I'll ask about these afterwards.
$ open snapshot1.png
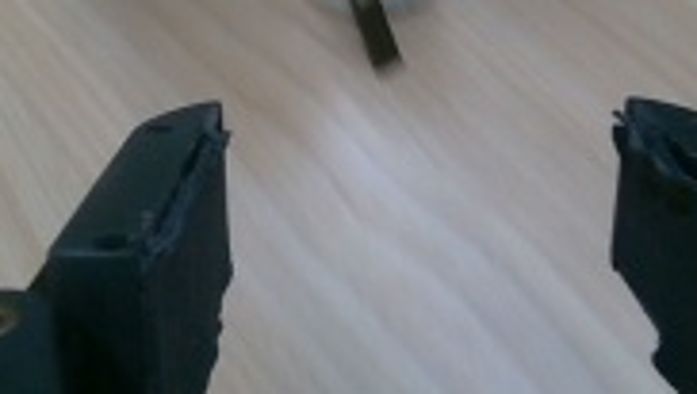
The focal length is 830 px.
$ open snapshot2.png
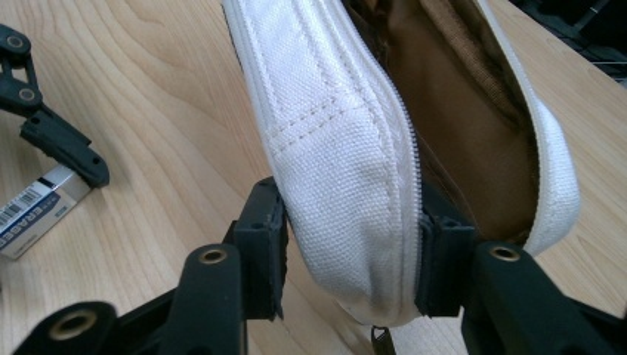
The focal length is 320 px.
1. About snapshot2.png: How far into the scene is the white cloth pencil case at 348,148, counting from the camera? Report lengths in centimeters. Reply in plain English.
The white cloth pencil case at 348,148 sits 7.4 centimetres from the camera.
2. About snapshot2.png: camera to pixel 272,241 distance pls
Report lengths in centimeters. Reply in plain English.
The depth of pixel 272,241 is 7.4 centimetres.
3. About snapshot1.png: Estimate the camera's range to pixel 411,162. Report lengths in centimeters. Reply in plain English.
Pixel 411,162 is at a depth of 22.4 centimetres.
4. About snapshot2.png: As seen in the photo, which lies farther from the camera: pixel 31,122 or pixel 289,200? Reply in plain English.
Of pixel 31,122 and pixel 289,200, the one sitting further away is pixel 31,122.
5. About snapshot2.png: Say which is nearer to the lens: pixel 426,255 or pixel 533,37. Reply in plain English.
Comparing pixel 426,255 with pixel 533,37, the nearer to the camera is pixel 426,255.
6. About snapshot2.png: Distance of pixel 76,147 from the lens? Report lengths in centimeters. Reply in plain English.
The distance between the lens and pixel 76,147 is 15.1 centimetres.
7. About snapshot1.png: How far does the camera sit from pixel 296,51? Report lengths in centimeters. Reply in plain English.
Measured from the camera, pixel 296,51 is 24.0 centimetres away.
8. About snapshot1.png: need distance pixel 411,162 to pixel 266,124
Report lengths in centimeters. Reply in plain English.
A string stretched from pixel 411,162 to pixel 266,124 would measure 4.1 centimetres.
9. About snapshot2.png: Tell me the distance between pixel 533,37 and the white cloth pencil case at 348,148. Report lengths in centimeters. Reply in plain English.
The estimated distance from the white cloth pencil case at 348,148 to pixel 533,37 is 34.5 centimetres.
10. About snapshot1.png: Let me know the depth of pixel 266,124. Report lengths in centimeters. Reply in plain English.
The distance between the camera and pixel 266,124 comes out to 22.5 centimetres.
